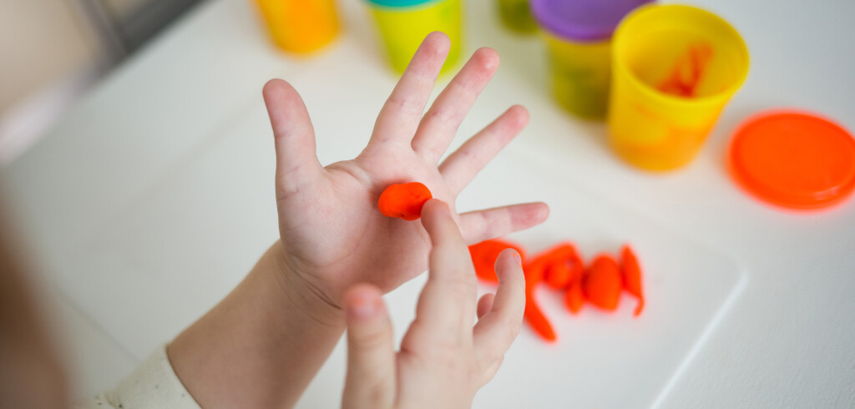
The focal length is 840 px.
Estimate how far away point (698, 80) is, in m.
0.451
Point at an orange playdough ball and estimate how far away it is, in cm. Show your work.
Pixel: (403, 200)
Opposite edges: (377, 206), (432, 195)
Size in the image = √((432 − 377)² + (206 − 195)²) = 56 px
Real size ≈ 2.2 cm
Distance = focal length × real size / size in the image = 840 × 2.2 / 56 = 33.0 cm
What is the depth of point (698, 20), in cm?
43.8
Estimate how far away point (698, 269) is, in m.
0.421
